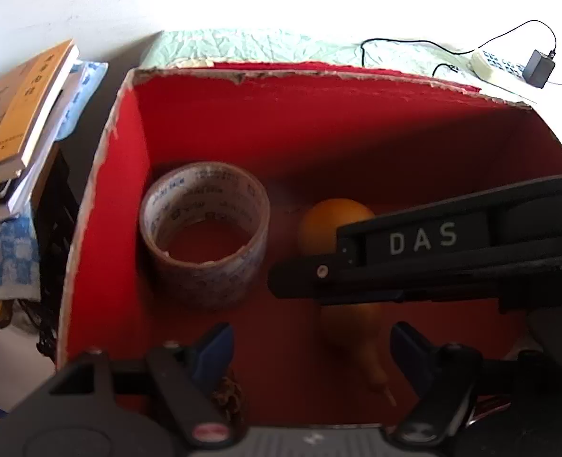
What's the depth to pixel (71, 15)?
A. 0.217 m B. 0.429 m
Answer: B. 0.429 m
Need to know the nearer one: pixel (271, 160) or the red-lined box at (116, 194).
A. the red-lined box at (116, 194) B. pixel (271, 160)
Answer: A. the red-lined box at (116, 194)
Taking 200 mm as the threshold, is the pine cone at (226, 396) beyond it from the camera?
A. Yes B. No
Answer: B. No
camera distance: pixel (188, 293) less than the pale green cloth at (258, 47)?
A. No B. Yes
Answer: B. Yes
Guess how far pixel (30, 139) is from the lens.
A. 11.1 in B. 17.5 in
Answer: A. 11.1 in
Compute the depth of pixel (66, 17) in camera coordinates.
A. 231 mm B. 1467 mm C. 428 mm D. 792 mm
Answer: C. 428 mm
